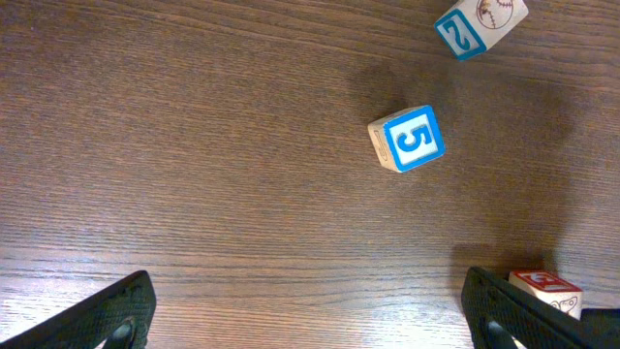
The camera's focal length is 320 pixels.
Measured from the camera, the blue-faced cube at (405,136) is 17.6cm away.
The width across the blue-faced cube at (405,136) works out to 3.9cm.
